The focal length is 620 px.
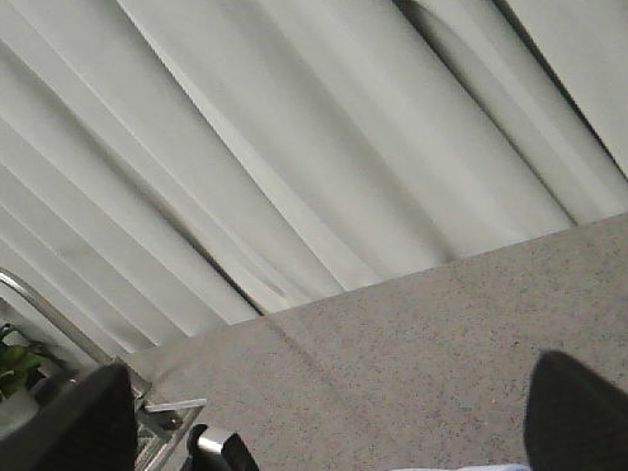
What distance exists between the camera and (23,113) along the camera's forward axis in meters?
0.980

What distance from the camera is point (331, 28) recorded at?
0.640 metres

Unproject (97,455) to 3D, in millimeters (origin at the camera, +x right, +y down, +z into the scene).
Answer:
(-34, 34, 99)

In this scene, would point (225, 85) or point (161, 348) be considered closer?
point (225, 85)

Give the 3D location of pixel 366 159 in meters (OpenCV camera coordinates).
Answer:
(0.064, -0.094, 0.762)

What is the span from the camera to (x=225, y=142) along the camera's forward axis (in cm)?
81.8

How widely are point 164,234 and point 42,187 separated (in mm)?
251

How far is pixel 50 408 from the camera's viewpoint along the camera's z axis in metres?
0.096

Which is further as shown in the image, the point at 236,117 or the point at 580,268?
the point at 236,117

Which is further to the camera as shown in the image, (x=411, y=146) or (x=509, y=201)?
(x=411, y=146)

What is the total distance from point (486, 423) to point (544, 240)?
23.8 centimetres

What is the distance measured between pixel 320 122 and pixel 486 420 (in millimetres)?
388

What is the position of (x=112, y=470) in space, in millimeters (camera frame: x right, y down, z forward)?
(-33, 39, 104)

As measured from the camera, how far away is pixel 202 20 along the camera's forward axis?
0.701 metres

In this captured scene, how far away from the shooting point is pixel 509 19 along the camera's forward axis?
1.843 ft

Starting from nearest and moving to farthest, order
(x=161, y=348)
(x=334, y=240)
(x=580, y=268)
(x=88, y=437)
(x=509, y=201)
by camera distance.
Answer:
(x=88, y=437) < (x=580, y=268) < (x=509, y=201) < (x=334, y=240) < (x=161, y=348)

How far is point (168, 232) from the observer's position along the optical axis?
1.051 meters

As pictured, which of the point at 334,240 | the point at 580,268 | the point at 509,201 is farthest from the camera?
the point at 334,240

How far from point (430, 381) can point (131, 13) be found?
532mm

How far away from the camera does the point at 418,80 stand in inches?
24.63

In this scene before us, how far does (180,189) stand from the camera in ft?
3.110

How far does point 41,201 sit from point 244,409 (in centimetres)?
58.1

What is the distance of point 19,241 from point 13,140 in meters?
0.310
